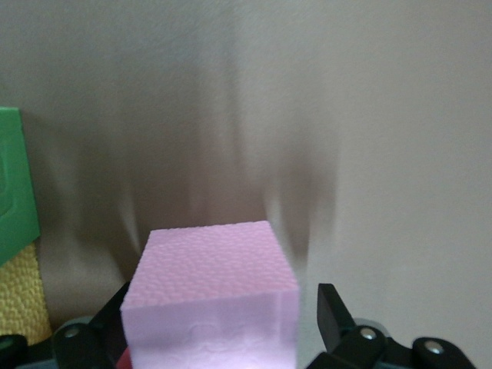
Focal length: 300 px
Suppose a toss meant for the green block near (x=19, y=226) hit the pink block near (x=211, y=303) instead. Did it go wide to the left or right of the target, as seen by the camera? Right
Suppose the pink block near (x=211, y=303) and the green block near (x=19, y=226) swapped positions. From the camera's view, which side of the pink block near (x=211, y=303) would the green block near (x=19, y=226) sit on, left or right? Right
